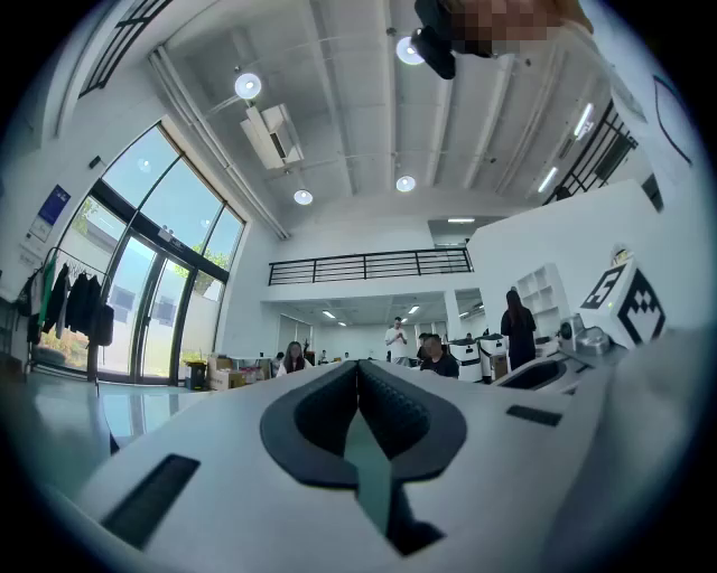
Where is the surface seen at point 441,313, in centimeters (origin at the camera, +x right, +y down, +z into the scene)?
(378.7, 144.3, 693.1)

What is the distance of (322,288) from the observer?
442.4 cm

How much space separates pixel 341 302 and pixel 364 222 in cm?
261.0

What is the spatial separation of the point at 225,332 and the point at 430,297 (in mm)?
5675

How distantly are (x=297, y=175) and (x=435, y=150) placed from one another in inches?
160.72

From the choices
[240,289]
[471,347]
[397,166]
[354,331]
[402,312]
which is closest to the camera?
[471,347]

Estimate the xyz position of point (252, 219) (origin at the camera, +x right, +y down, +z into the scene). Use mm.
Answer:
(-2941, -1752, 4216)

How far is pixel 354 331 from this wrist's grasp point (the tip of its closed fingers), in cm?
805.7

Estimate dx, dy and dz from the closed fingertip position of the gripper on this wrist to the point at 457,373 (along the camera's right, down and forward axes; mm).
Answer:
(1033, 894, 1349)

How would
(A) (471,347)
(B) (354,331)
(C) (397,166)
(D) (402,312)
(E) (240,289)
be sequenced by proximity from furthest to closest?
(B) (354,331)
(D) (402,312)
(C) (397,166)
(E) (240,289)
(A) (471,347)

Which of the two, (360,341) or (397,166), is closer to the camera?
(397,166)

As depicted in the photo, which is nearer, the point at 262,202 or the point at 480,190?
the point at 262,202

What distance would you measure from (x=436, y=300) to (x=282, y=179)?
6.161 metres

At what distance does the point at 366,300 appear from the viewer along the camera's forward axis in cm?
507.4

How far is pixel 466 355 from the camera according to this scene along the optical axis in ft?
8.494

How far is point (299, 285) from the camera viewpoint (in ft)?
14.902

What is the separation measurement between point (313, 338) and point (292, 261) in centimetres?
457.0

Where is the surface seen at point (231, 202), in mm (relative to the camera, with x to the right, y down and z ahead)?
(-3186, -2033, 3506)

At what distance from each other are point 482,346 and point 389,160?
5275 millimetres

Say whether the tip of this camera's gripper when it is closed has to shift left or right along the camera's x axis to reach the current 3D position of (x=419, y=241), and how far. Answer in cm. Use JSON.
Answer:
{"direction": "right", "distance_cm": 184.3}

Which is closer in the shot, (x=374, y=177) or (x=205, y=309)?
(x=205, y=309)

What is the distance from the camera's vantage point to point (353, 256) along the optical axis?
4697 millimetres

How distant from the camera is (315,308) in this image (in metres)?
6.007

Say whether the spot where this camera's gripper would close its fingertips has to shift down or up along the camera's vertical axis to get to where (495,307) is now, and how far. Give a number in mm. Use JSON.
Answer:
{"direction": "down", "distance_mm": 541}

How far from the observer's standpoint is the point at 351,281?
4.371 m

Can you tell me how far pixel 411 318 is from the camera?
726.8 cm

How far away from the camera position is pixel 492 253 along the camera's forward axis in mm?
3280
